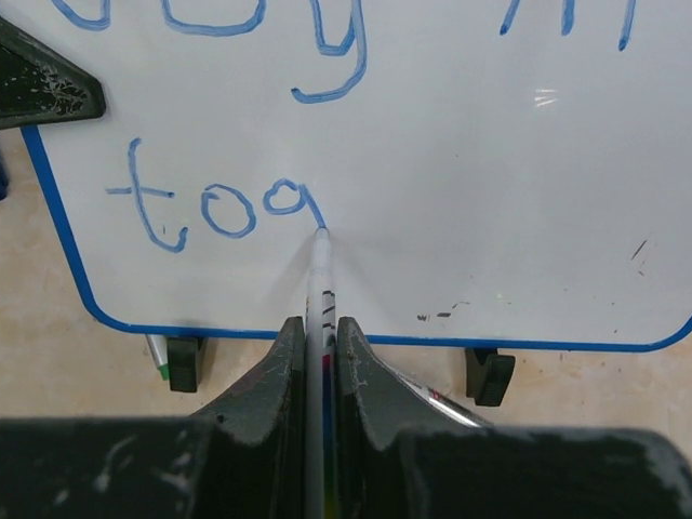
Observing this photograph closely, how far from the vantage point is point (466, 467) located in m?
0.033

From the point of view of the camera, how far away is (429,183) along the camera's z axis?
0.181 meters

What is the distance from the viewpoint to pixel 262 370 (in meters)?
0.097

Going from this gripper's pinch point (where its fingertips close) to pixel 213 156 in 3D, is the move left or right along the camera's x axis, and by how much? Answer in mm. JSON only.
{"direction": "left", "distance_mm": 42}

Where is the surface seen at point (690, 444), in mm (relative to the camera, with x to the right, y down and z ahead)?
(191, 103, 259)

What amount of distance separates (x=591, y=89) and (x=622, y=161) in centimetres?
3.4

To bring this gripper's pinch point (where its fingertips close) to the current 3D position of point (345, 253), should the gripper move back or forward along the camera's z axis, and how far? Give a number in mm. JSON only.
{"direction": "forward", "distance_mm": 52}

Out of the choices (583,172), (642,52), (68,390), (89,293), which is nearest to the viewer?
(642,52)

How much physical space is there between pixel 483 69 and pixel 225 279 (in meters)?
0.133

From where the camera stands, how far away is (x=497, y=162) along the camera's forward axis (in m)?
0.176

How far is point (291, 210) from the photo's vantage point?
18.6 centimetres

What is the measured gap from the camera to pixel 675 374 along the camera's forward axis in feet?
0.880

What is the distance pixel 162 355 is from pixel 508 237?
17.5cm

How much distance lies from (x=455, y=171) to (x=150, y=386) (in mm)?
183

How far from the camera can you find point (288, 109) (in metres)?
0.161

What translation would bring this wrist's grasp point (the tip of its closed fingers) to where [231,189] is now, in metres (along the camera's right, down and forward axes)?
(-0.038, -0.048, 0.031)

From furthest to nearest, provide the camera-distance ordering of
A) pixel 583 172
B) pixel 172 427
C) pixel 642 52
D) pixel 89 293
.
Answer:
pixel 89 293 → pixel 583 172 → pixel 642 52 → pixel 172 427

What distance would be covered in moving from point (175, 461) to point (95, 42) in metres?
0.155

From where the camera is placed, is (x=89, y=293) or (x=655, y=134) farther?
(x=89, y=293)

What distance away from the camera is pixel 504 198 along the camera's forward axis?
186 millimetres

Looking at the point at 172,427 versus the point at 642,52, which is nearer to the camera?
the point at 172,427

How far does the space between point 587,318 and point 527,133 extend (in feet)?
0.356

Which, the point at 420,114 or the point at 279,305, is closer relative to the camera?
the point at 420,114

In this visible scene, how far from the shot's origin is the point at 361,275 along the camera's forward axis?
0.208 metres

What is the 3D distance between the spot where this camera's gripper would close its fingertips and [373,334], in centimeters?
8.6

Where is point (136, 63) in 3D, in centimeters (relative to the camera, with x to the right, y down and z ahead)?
(-6.8, -6.4, 15.0)

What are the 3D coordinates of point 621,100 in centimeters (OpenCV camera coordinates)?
(9.5, -5.5, 16.2)
